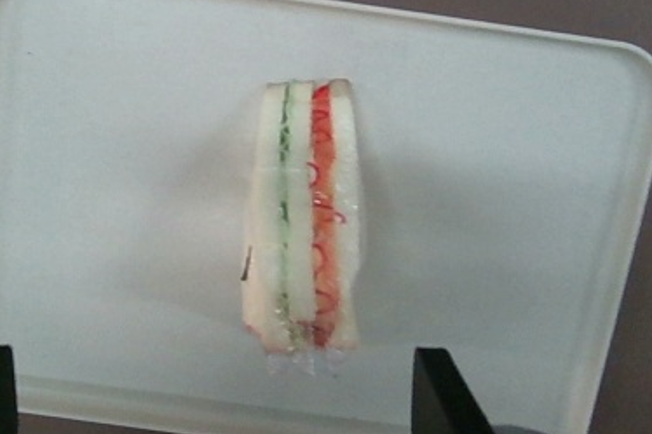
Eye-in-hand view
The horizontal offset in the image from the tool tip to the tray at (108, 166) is 0.08 m left.
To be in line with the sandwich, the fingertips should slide 0.03 m right.
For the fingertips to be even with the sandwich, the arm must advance 0.17 m.
